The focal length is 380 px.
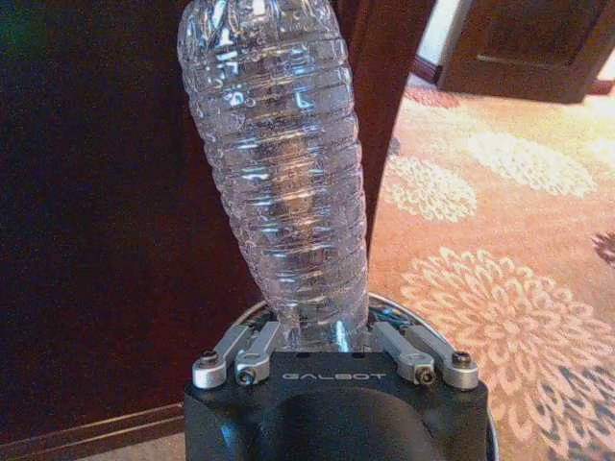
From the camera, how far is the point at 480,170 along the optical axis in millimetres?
1220

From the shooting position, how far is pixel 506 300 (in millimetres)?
765

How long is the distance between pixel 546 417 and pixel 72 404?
0.67 meters

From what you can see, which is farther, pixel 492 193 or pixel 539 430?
pixel 492 193

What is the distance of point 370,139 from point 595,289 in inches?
30.65

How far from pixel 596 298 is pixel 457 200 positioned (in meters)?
0.39

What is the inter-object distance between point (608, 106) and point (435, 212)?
186.7 centimetres

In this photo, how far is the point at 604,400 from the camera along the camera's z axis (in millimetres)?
613

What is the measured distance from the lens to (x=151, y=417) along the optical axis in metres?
0.45

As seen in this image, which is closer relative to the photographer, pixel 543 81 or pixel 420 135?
pixel 420 135

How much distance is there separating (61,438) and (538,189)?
1.31m

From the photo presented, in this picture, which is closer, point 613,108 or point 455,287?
point 455,287

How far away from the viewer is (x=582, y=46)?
1787mm

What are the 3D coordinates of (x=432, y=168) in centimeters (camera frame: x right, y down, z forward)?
(41.1, -20.3, 118.0)

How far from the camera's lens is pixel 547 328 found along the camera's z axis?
2.356 feet

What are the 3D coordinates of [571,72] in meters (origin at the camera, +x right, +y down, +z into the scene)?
(1.346, -0.804, 1.861)

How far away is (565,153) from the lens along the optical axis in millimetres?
1437

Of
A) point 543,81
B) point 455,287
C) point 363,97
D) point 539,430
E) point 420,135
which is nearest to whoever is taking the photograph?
point 363,97

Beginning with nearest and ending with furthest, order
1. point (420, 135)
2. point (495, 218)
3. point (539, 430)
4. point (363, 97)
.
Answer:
point (363, 97), point (539, 430), point (495, 218), point (420, 135)

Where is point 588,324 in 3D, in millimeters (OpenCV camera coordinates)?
(571, 182, 742)

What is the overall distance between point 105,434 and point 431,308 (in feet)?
1.85

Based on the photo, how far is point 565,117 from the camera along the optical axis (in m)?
1.79

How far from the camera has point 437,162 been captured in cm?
121.5
